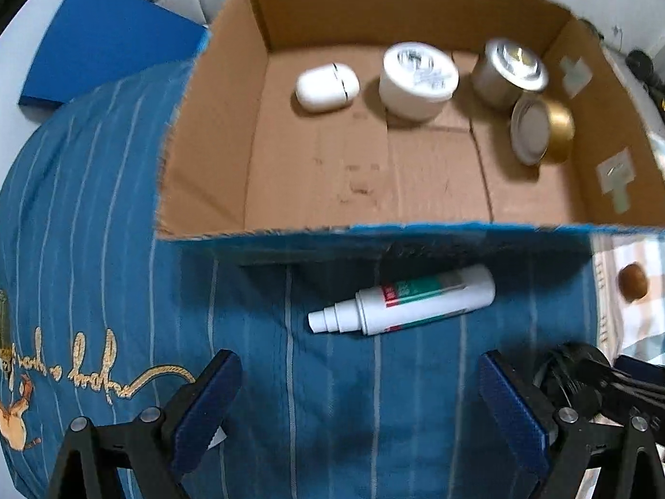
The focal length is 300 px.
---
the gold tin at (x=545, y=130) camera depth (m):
0.17
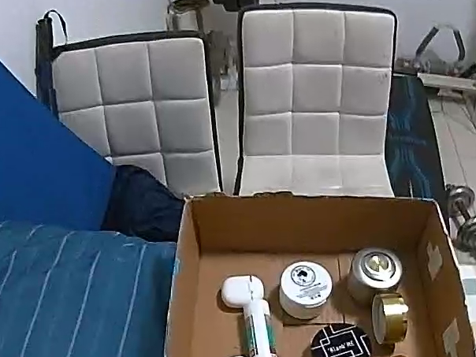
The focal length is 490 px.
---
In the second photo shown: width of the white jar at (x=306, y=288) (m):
0.07
